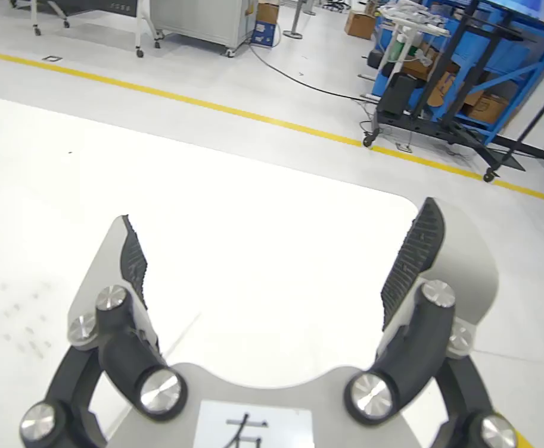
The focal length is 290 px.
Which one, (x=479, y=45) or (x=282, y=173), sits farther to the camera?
(x=479, y=45)

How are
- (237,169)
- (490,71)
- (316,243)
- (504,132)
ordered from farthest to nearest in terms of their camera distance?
(504,132) → (490,71) → (237,169) → (316,243)

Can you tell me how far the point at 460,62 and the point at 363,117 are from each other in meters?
0.867

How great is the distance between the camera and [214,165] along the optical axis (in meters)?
0.453

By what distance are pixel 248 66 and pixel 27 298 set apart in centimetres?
304.7

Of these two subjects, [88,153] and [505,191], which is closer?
[88,153]

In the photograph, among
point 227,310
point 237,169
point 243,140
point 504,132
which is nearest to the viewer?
point 227,310

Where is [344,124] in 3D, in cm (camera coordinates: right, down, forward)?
(61.8, -83.6, 233.9)

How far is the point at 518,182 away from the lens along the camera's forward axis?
2148 millimetres

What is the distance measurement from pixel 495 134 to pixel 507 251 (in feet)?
5.279

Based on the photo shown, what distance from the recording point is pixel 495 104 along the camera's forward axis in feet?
8.020

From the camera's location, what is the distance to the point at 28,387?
0.721ft

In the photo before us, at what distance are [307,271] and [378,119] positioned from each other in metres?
2.163

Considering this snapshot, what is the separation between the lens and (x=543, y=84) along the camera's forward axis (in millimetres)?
2188

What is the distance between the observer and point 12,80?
69.11 inches

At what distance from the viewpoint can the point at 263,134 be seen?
1978 millimetres

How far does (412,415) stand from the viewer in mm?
281

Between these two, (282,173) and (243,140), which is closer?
(282,173)

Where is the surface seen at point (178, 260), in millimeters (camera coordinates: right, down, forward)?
(-105, 41, 328)

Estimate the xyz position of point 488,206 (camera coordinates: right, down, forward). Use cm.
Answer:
(138.3, -11.8, 183.7)

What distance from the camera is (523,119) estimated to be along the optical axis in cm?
242.2

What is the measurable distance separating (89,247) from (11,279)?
0.079 m

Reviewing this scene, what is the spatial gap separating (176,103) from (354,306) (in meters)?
2.098
